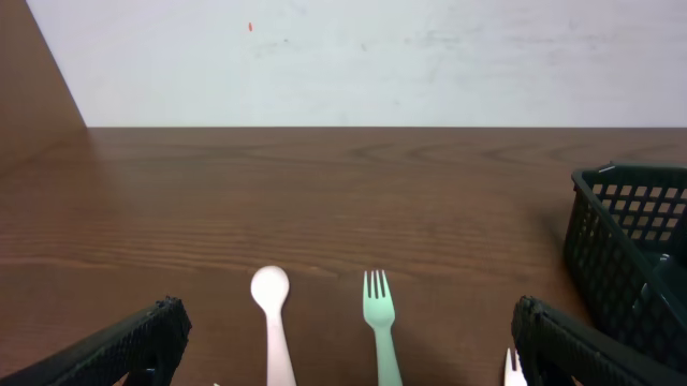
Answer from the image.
Question: Report the distance the mint green fork lies ahead of the fingertips along the gripper's heading. (in inches) Round it.
Answer: roughly 6 inches

Question: Report the distance the spoon lies ahead of the fingertips along the gripper's heading. (in inches) Round it.
Answer: roughly 7 inches

Question: Report the distance the black basket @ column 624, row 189 lies ahead of the fingertips along the gripper's heading. (in inches) Round it.
Answer: roughly 9 inches

